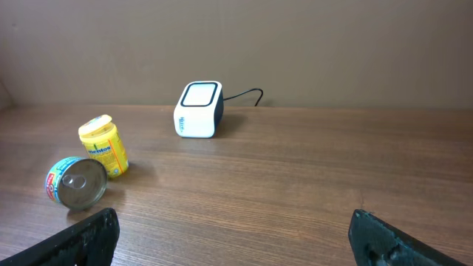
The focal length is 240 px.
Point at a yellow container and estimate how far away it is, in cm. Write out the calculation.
Position in the image: (99, 136)
Edge pixels: (91, 119), (119, 174)
Span in the image = √((119 − 91)² + (174 − 119)²) = 62 px
Real span ≈ 10.3 cm
Distance from the camera = focal length × real span / span in the image = 240 × 10.3 / 62 = 39.9 cm
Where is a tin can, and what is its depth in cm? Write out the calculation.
Position in the image: (76, 177)
Edge pixels: (70, 208), (80, 158)
Span in the image = √((80 − 70)² + (208 − 158)²) = 51 px
Real span ≈ 7.2 cm
Distance from the camera = focal length × real span / span in the image = 240 × 7.2 / 51 = 33.9 cm
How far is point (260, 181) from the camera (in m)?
0.376
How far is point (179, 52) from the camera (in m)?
0.633
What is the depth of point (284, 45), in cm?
55.7
